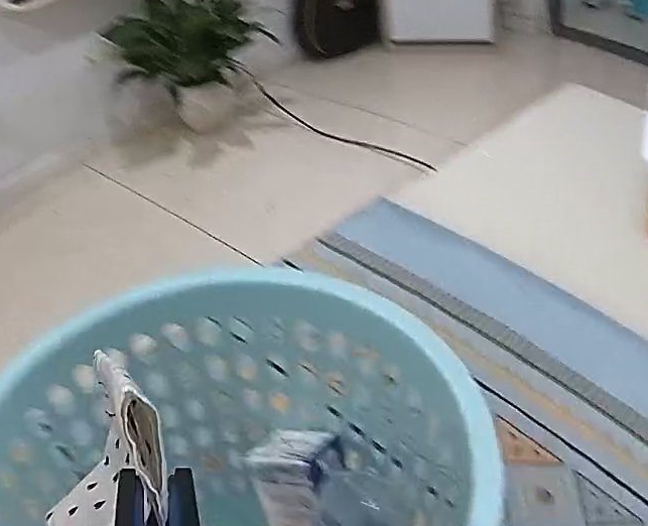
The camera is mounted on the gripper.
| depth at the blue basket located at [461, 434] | 267 mm |
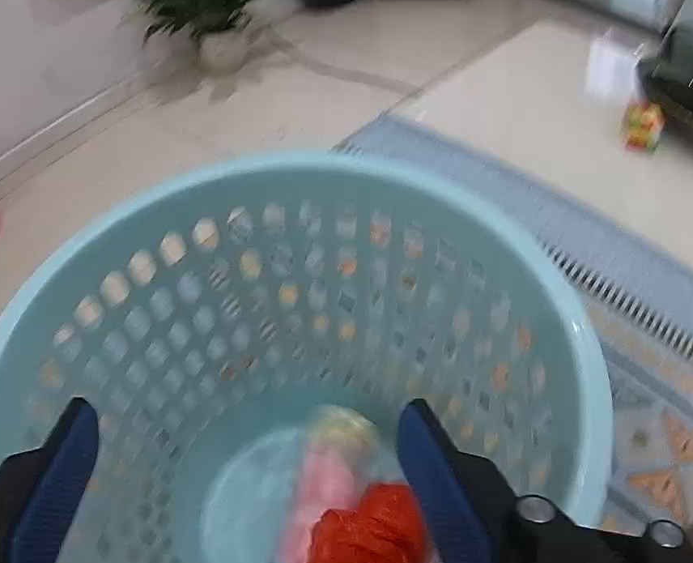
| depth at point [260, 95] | 1582 mm |
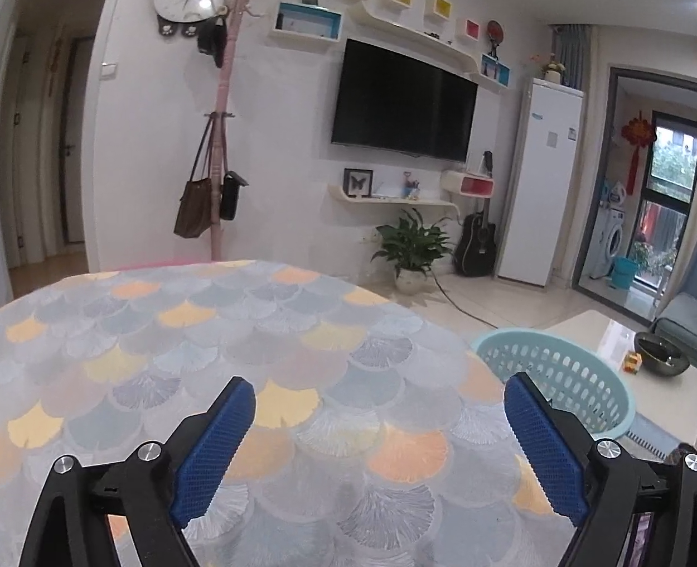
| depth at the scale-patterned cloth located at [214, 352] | 264 mm |
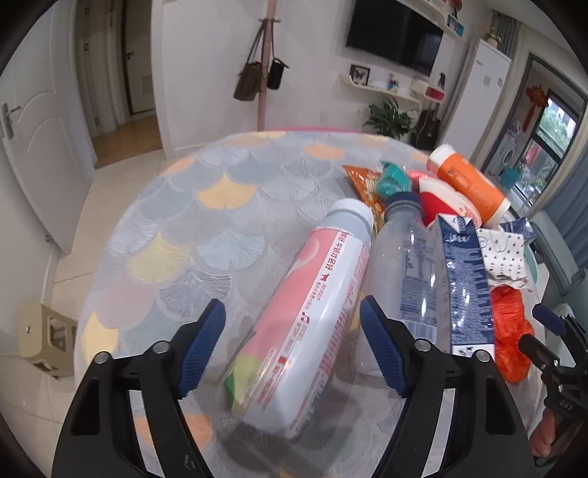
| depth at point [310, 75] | 1350 mm |
